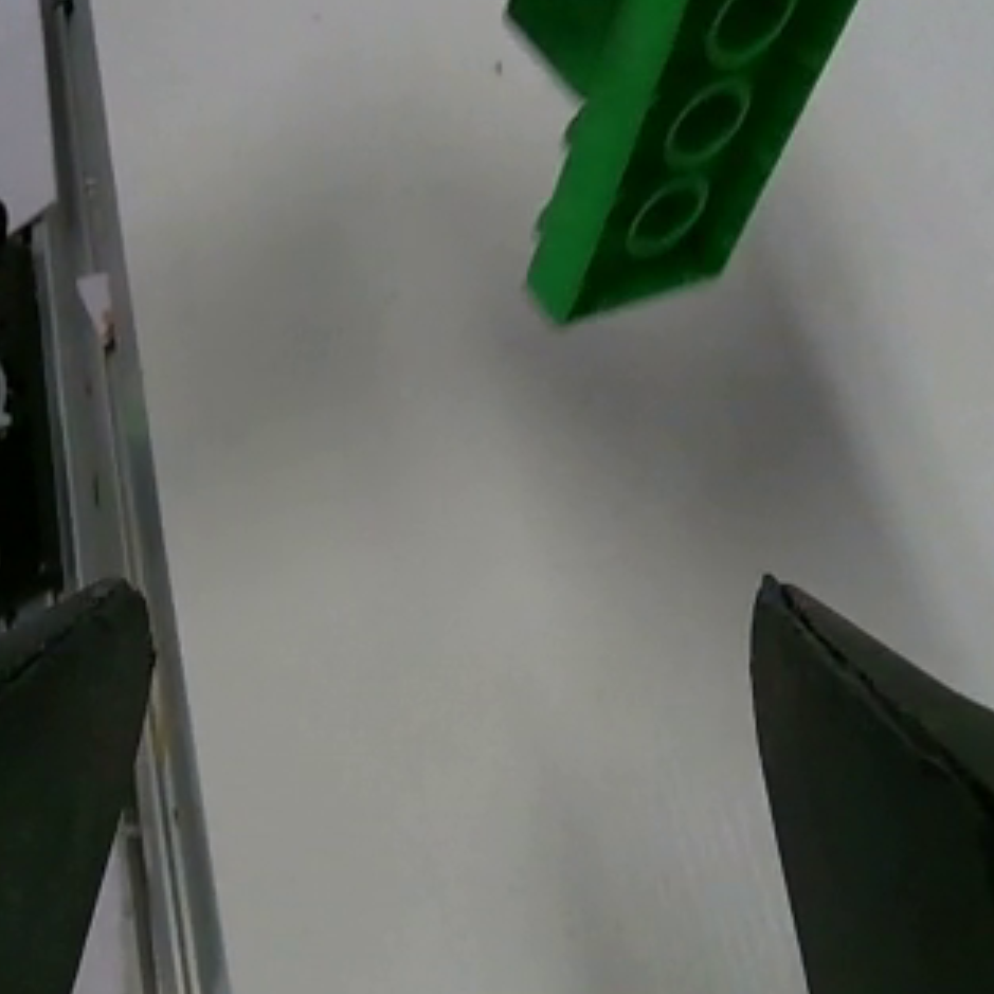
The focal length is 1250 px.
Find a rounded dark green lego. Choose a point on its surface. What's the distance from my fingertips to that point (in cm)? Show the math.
Where the fingertips would meet: pixel (449, 608), depth ≈ 14.9 cm
Rounded dark green lego: pixel (674, 211), depth ≈ 16.7 cm
Ahead = object depth - fingertip depth = 16.7 - 14.9 = 1.8 cm
Right of the fingertips ≈ 2.9 cm
Down from the fingertips ≈ -5.1 cm
Distance = sqrt(ahead^2 + right^2 + down^2) = sqrt(1.8^2 + 2.9^2 + (-5.1)^2) = 6.1 cm
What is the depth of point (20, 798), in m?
0.11
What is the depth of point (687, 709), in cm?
38.4
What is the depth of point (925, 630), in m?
0.35
